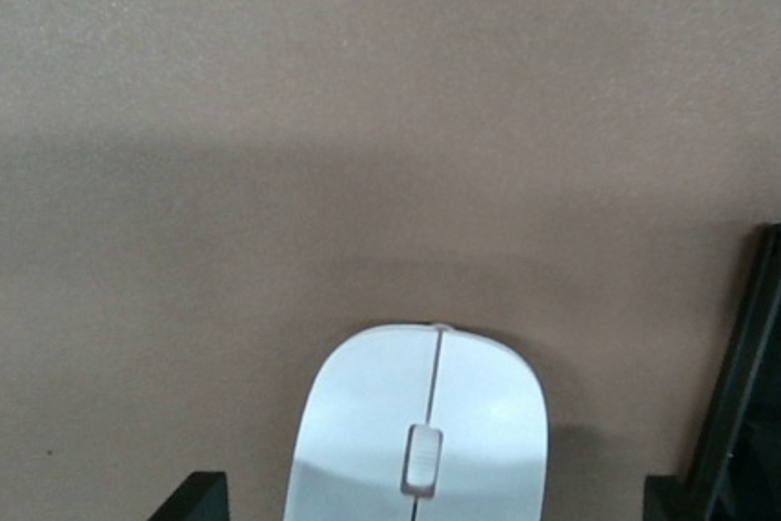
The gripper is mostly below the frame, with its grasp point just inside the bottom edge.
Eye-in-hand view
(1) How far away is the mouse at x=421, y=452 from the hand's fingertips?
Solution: About 0.025 m from the mouse at x=421, y=452.
